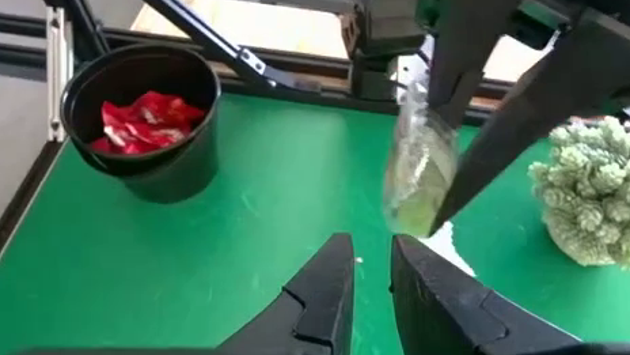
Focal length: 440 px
Q: The spot at column 65, row 97 or the spiky pale-green plant at column 621, row 193, farther from camera?
A: spot at column 65, row 97
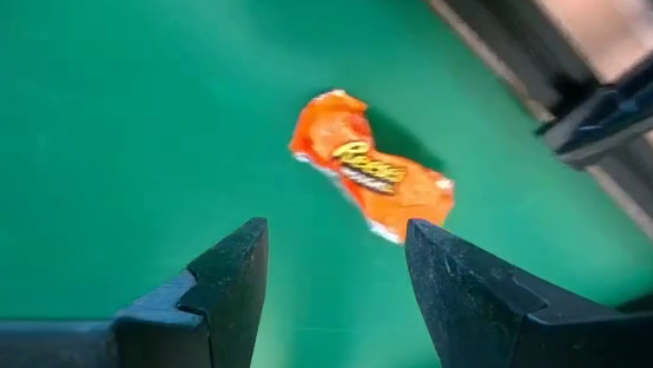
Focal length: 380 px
Q: The spot at column 579, row 228 or the spot at column 529, row 93, farther from camera?
A: spot at column 579, row 228
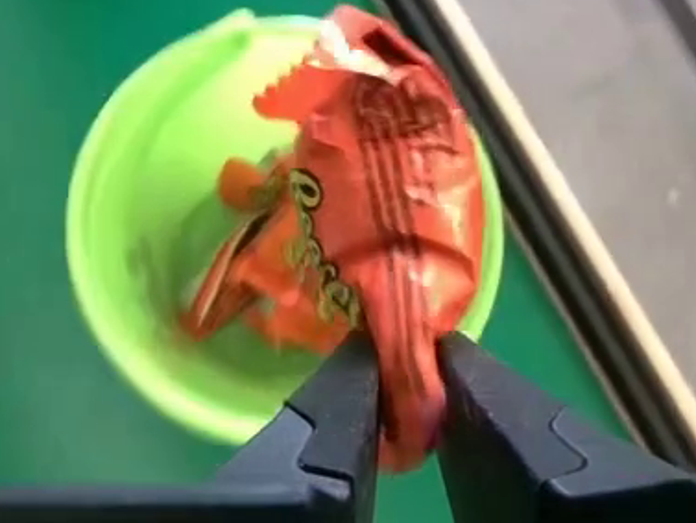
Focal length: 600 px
Q: The spot at column 407, row 222 or the spot at column 604, row 470, farther from camera?
A: spot at column 407, row 222
